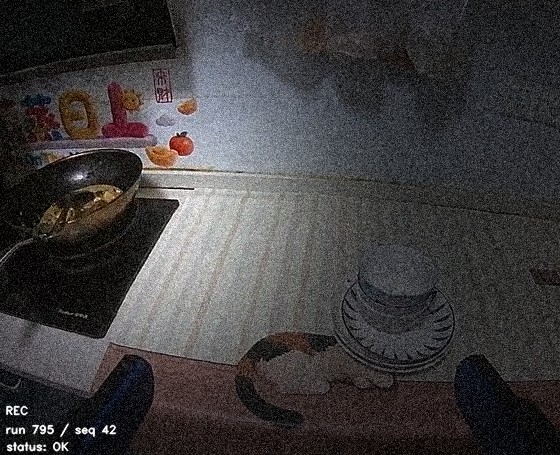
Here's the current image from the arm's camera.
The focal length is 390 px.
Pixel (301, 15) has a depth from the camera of 0.608 metres.
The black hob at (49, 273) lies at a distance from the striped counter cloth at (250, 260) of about 0.432 metres.
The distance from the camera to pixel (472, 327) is 0.597 metres.
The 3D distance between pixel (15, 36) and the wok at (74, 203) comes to 0.385 metres.
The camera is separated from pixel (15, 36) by 0.511 metres.
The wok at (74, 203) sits 0.757 metres from the camera.
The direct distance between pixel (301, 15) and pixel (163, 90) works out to 0.369 metres.
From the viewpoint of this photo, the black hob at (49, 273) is 0.704 metres away.
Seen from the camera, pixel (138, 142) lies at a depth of 0.907 metres.
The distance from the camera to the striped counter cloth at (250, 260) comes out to 0.744 metres.
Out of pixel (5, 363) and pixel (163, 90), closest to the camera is pixel (5, 363).
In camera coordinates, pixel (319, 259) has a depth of 0.740 metres.
